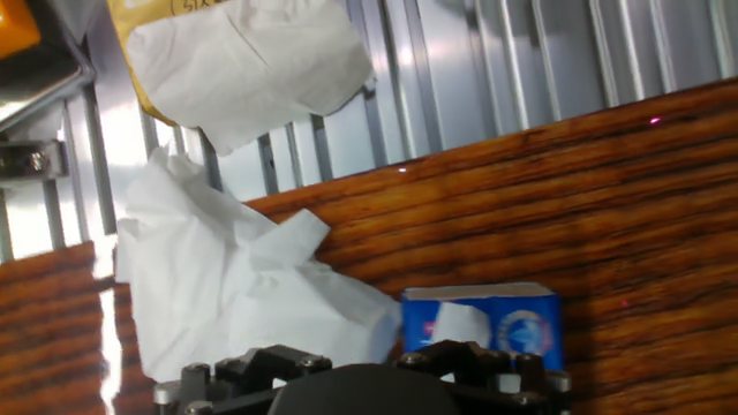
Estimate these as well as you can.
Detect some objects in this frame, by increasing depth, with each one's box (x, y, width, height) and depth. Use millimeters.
- blue tissue pack: [401, 282, 163, 88], 310 mm
- white crumpled tissue: [126, 0, 246, 156], 314 mm
- white crumpled tissue: [116, 149, 285, 234], 353 mm

